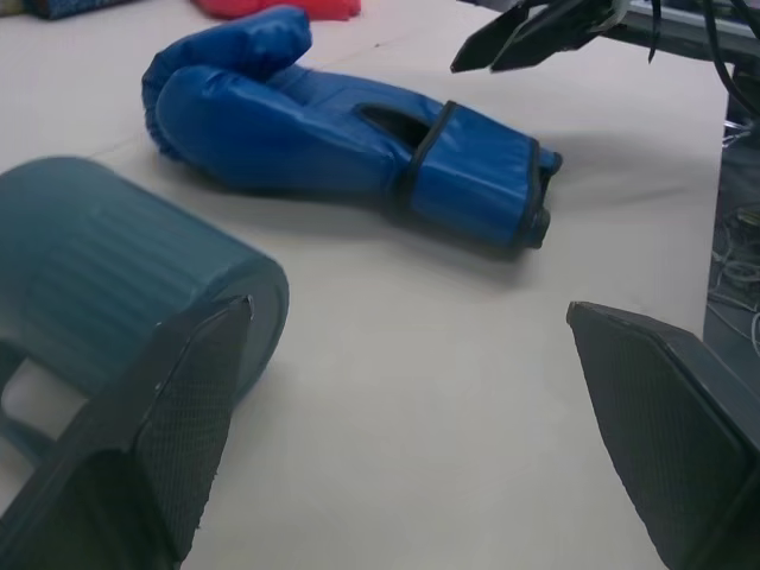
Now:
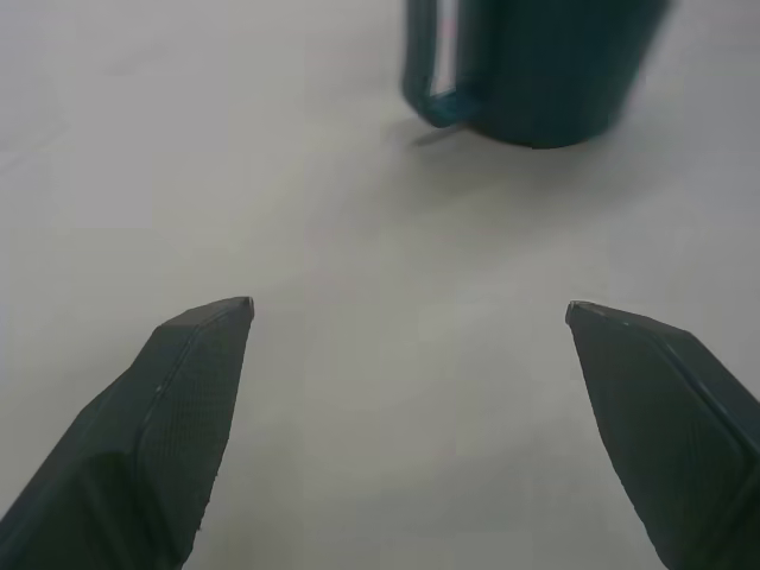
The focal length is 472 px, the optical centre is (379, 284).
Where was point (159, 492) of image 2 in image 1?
on the gripper
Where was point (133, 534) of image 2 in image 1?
on the gripper
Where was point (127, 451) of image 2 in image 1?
on the gripper
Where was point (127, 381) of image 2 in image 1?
on the gripper
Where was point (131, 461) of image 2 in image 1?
on the gripper
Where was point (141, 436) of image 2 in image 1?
on the gripper
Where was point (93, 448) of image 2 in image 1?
on the gripper
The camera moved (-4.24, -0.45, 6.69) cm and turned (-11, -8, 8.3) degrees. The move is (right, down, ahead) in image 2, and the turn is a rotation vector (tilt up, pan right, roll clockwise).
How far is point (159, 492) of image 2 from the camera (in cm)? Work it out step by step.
In image 1: it moves with the camera, so can't triangulate
Depth ≈ 6.1 cm
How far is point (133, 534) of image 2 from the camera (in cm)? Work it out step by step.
In image 1: it moves with the camera, so can't triangulate
Depth ≈ 6.0 cm
